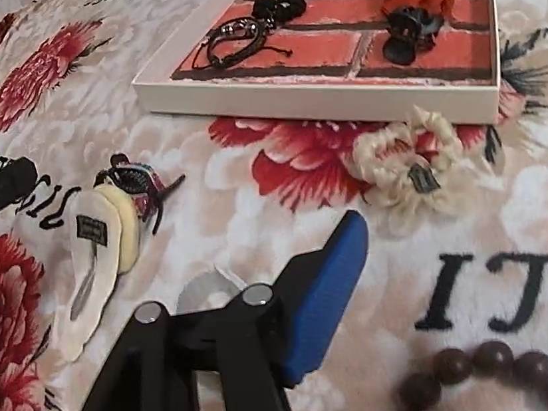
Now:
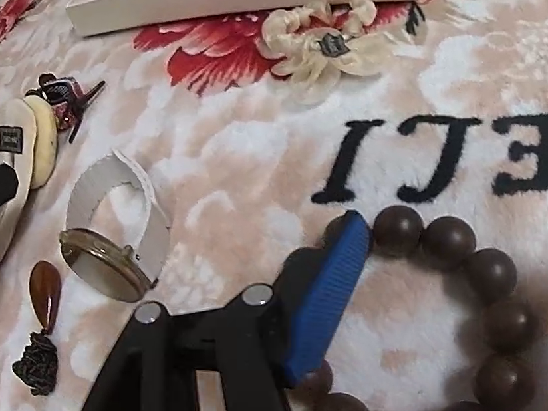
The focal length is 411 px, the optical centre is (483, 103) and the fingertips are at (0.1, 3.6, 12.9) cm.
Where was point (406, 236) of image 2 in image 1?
[500, 365]
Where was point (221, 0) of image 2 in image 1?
[302, 108]
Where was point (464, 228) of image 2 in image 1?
[546, 360]
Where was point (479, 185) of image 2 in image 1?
out of view
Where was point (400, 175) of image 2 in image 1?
[491, 308]
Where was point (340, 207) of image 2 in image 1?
[441, 335]
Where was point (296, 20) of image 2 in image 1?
[382, 144]
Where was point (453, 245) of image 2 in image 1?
[537, 373]
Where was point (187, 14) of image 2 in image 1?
[266, 114]
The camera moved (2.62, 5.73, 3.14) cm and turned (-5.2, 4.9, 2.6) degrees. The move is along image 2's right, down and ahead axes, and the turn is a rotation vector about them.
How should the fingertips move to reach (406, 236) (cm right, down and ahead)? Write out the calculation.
In image 1: (500, 365)
Lens distortion: too large to triangulate
Depth by eye ≈ 13.9 cm
Right of the camera ≈ -2.7 cm
Down from the camera ≈ 4.7 cm
Offset = (right, down, depth) − fingertips = (-2.7, 4.7, 13.9) − (0.1, 3.6, 12.9) = (-2.8, 1.1, 1.0) cm
Between the fingers? maybe
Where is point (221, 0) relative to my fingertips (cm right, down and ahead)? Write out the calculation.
In image 1: (302, 108)
Lens distortion: too large to triangulate
Depth by eye ≈ 24.0 cm
Right of the camera ≈ -18.5 cm
Down from the camera ≈ -7.2 cm
Offset = (right, down, depth) − fingertips = (-18.5, -7.2, 24.0) − (0.1, 3.6, 12.9) = (-18.6, -10.8, 11.1) cm
Between the fingers? no
